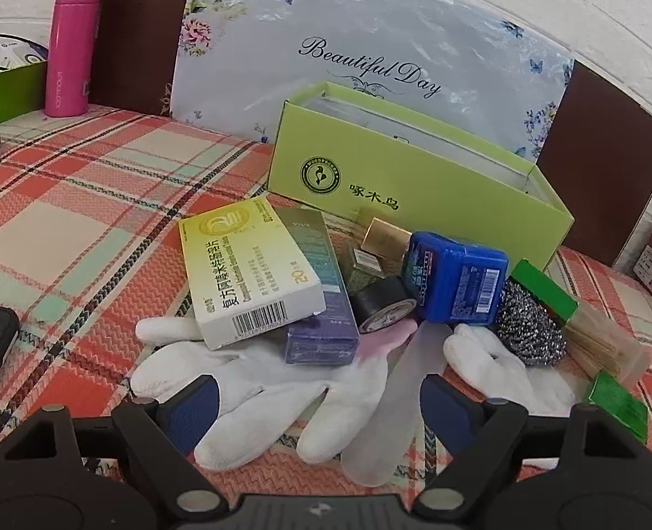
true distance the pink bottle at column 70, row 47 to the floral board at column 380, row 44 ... 0.39 m
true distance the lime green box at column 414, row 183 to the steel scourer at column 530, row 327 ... 0.15 m
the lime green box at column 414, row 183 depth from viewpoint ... 0.34 m
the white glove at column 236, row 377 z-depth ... 0.20 m
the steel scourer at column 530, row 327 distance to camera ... 0.26 m
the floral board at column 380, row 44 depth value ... 0.43 m
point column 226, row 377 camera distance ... 0.19 m
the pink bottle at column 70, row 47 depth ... 0.39 m
